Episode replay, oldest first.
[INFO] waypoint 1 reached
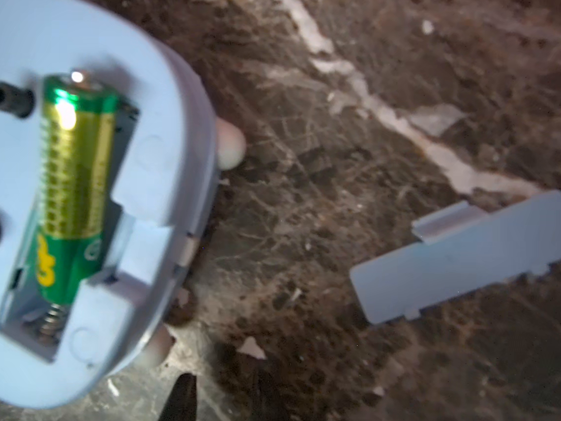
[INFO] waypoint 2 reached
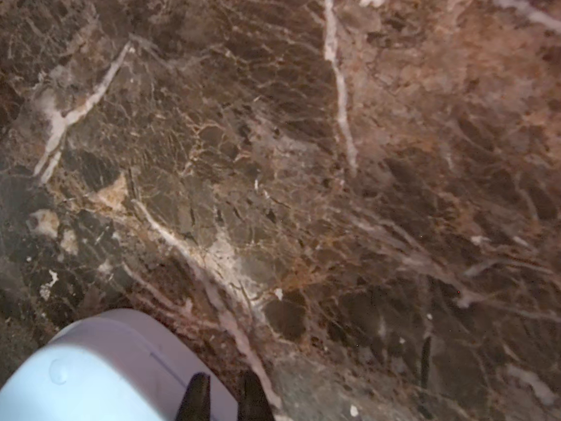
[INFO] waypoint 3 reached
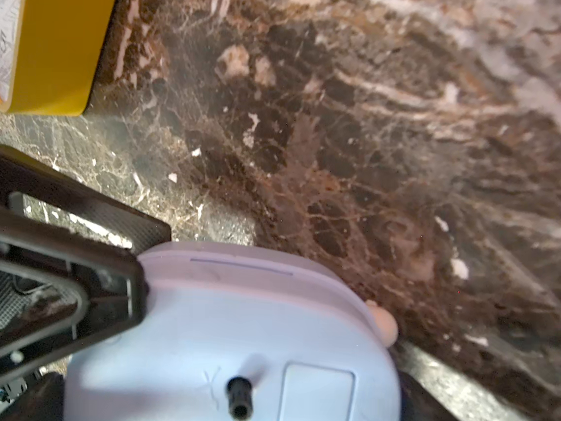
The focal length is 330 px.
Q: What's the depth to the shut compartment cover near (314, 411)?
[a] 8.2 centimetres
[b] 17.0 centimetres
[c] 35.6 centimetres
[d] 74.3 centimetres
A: a
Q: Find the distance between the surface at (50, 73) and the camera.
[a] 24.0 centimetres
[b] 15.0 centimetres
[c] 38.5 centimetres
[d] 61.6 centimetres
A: b
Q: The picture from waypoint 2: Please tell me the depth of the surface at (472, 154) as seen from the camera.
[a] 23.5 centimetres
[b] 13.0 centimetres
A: b
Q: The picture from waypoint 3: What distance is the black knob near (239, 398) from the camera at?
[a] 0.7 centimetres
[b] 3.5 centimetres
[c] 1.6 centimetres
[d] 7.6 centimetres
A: d
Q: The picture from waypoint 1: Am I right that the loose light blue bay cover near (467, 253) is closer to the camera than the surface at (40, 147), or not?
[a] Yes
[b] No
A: b
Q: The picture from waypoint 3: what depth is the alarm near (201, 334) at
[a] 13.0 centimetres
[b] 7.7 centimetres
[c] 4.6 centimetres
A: b
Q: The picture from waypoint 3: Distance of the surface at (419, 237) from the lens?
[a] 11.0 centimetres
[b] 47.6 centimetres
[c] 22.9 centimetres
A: a
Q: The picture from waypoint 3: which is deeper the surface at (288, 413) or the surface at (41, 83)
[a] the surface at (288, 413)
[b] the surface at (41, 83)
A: b
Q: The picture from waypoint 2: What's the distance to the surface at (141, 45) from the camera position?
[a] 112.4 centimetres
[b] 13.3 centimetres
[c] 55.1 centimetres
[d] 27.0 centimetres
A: b
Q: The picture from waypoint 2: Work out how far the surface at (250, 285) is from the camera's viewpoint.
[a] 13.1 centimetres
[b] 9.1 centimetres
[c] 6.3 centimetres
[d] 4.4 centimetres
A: a
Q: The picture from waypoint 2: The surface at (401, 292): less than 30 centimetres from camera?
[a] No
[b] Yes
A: b
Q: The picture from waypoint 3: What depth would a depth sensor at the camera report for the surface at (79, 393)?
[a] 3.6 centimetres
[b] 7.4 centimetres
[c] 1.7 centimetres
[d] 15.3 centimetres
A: b
